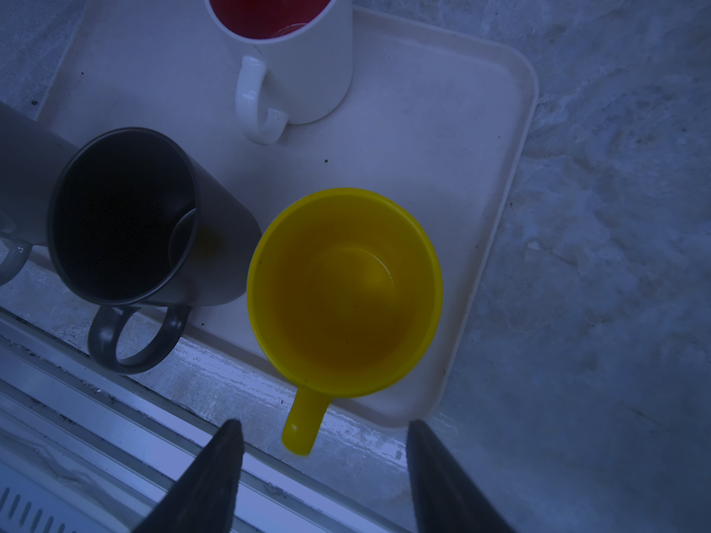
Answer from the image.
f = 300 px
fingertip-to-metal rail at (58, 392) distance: 26.3 cm
